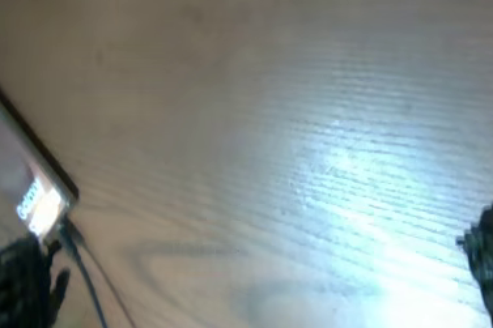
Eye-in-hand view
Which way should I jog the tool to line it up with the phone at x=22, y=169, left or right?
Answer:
left
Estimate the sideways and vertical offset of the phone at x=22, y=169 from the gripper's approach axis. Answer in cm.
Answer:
left: 18.1 cm, down: 12.0 cm
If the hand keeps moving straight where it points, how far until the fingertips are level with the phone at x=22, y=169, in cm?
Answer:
approximately 21.7 cm
